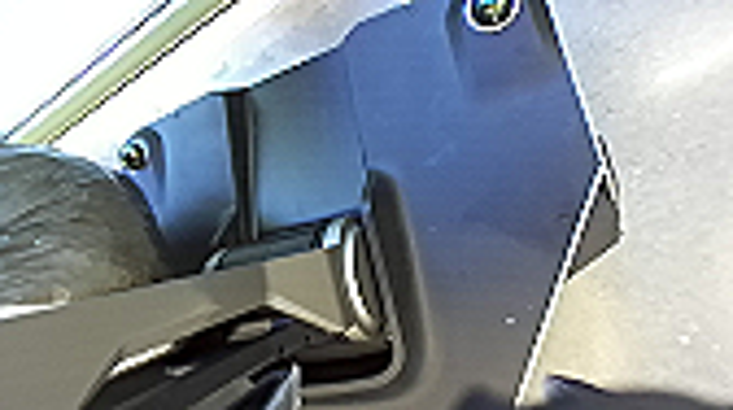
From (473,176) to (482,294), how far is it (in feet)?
0.376

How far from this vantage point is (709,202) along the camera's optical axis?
1.866ft

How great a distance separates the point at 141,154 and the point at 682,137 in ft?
2.614

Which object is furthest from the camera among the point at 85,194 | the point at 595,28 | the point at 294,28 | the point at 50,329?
the point at 294,28

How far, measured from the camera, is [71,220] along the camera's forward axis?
308 millimetres

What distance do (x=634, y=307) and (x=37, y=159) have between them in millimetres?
749

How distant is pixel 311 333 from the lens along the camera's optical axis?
31.5cm

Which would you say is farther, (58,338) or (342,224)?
(342,224)

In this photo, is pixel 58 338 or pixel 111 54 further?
pixel 111 54

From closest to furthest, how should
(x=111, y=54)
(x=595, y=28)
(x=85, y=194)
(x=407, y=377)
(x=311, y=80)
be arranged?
(x=85, y=194), (x=407, y=377), (x=311, y=80), (x=595, y=28), (x=111, y=54)

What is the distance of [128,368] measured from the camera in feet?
0.760

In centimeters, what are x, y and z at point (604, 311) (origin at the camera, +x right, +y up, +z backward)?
(36.8, -16.5, -60.3)

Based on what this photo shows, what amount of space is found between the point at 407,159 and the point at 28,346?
13.19 inches

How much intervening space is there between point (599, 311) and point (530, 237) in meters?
0.349

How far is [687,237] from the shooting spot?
57.8 cm

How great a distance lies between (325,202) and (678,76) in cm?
55.9

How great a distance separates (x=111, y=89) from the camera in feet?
3.338

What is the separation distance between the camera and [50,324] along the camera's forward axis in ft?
0.540

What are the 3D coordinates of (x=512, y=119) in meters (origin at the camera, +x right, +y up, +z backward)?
(0.146, 0.084, -0.387)

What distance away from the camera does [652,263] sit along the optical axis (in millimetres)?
590

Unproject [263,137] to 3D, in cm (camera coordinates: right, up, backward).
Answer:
(-13.8, 9.3, -53.6)

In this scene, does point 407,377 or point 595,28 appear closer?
point 407,377

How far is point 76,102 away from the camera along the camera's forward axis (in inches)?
40.41
